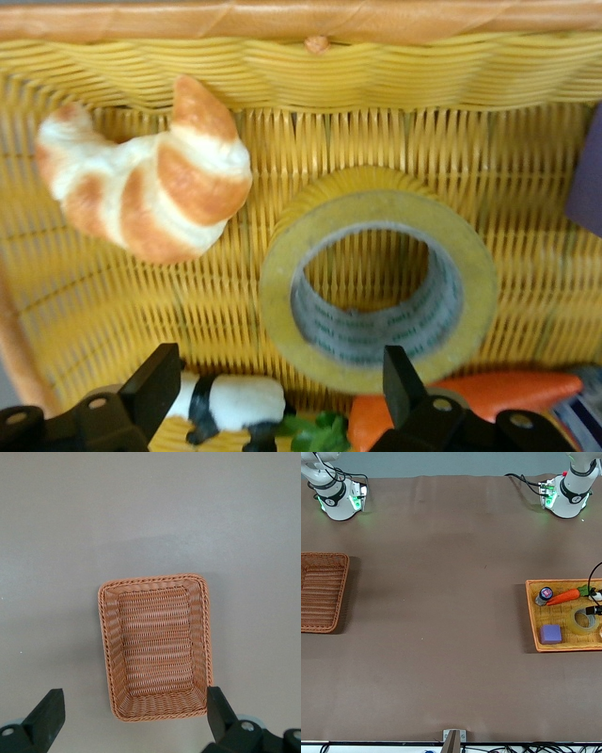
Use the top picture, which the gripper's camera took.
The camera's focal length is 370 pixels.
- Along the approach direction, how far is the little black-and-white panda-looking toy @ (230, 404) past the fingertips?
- 58mm
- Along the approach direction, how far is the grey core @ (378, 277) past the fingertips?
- 61mm
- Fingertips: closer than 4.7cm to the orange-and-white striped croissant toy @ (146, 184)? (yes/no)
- no
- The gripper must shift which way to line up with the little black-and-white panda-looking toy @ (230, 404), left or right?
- left
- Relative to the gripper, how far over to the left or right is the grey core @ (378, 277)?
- right 56mm
